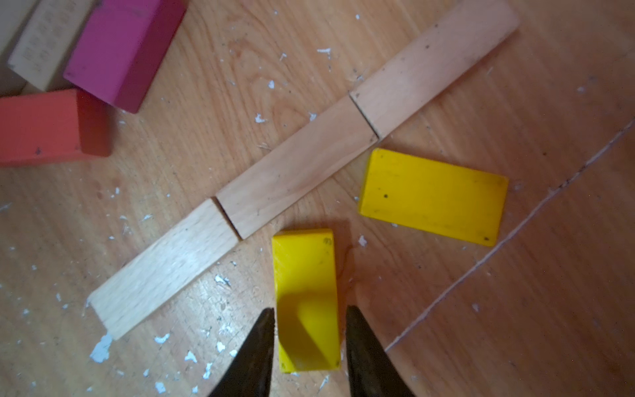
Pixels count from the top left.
Suppose the yellow block at (420, 193) gets carried past the orange block at (54, 126) to its far side. Would it go right or left across the image? Answer: left
Scanning the image from left to right, would you reach the orange block at (54, 126) before or after the gripper? Answer: before
After a left-right flip of the image, is the yellow block at (420, 193) to the left or right of the magenta block at (129, 32)? Answer: left
In the camera image, which side of the magenta block at (129, 32), right or left, is the one farther from the gripper? Answer: left
